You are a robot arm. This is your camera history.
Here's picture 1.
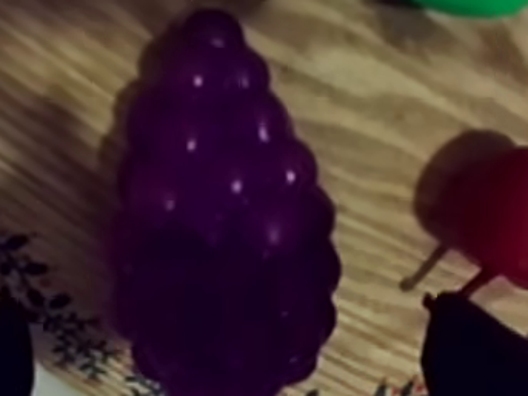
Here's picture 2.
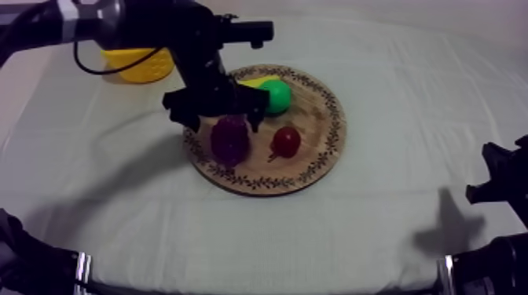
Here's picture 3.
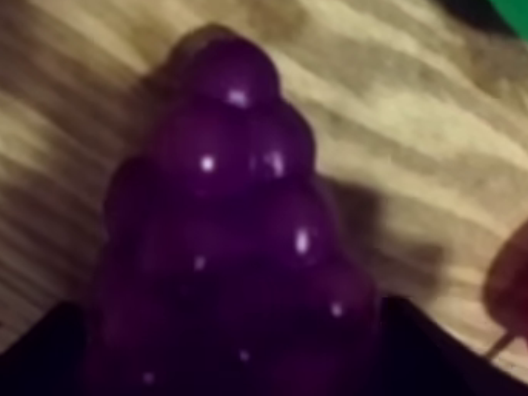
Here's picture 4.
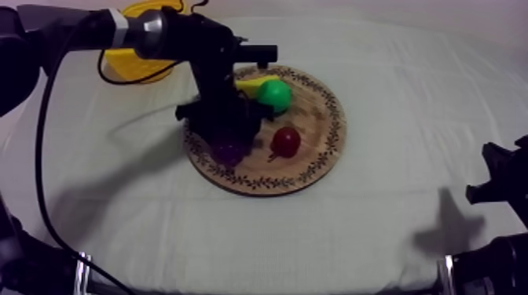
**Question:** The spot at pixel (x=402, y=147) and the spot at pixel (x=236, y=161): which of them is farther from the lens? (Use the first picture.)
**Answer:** the spot at pixel (x=402, y=147)

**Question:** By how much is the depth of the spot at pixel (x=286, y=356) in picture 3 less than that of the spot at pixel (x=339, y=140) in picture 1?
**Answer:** 10.4 cm

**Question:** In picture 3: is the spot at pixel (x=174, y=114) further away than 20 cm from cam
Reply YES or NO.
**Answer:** NO

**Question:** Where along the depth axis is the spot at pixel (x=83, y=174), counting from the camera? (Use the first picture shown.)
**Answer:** 19.0 cm

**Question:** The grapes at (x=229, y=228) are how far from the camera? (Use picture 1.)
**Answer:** 15.6 cm

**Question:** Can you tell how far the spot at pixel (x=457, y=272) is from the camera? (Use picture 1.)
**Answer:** 22.7 cm

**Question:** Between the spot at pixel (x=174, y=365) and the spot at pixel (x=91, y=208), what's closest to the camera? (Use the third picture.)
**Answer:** the spot at pixel (x=174, y=365)

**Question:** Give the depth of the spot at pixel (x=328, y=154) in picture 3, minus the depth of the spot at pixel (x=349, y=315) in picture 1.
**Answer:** -8.0 cm

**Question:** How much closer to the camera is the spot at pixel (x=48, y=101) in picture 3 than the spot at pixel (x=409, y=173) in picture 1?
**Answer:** 8.5 cm

